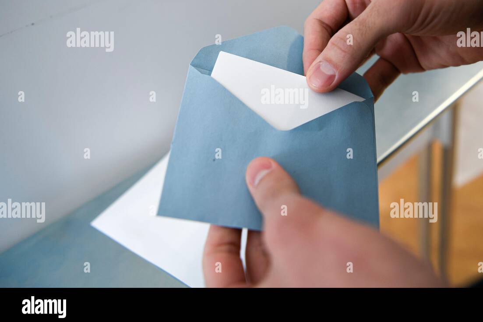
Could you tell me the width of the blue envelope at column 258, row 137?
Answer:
14.7 cm.
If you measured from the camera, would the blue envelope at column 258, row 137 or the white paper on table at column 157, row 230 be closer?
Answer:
The blue envelope.
